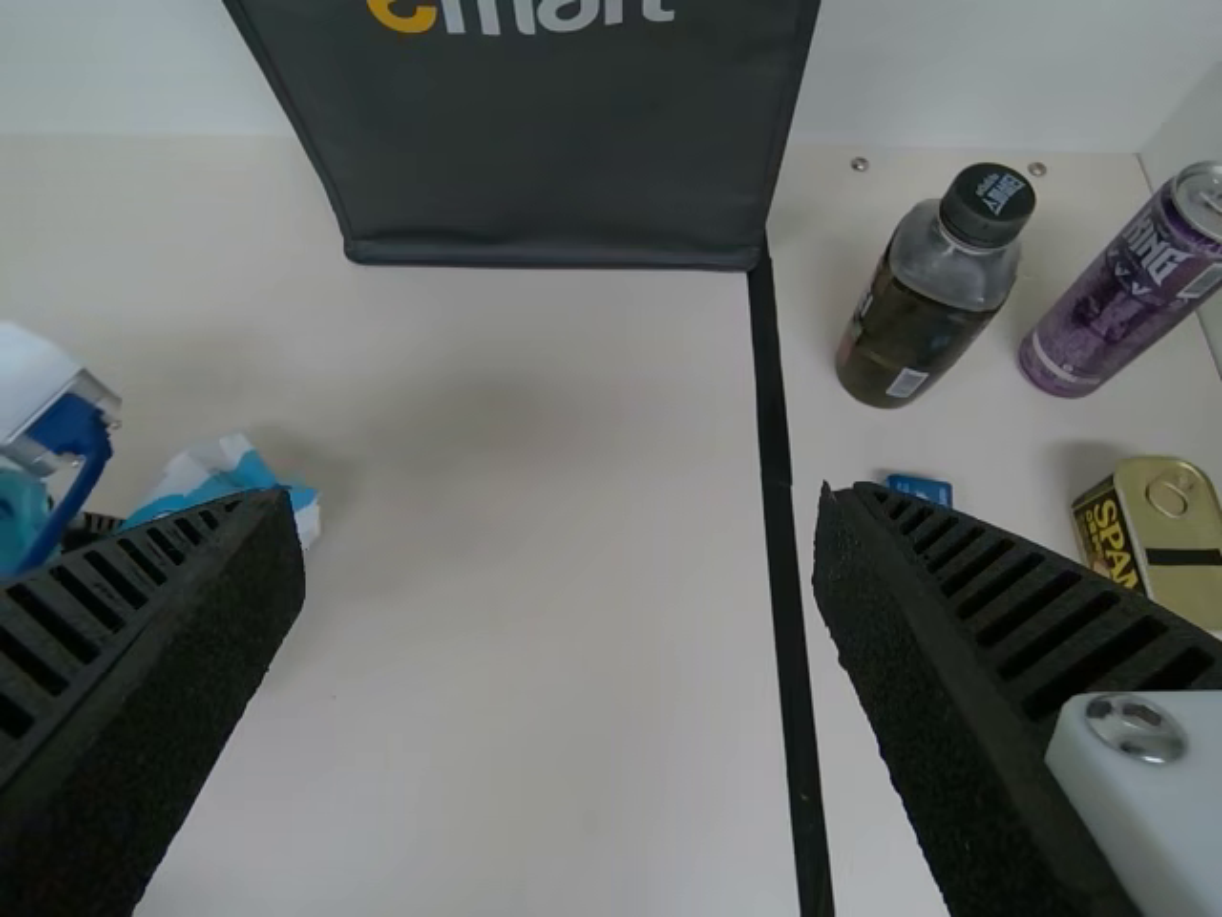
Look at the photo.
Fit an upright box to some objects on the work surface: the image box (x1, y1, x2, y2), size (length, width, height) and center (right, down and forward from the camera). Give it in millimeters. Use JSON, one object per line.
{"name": "dark plastic bottle", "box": [836, 164, 1035, 409], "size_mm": [64, 52, 167], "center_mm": [177, -84, 430]}

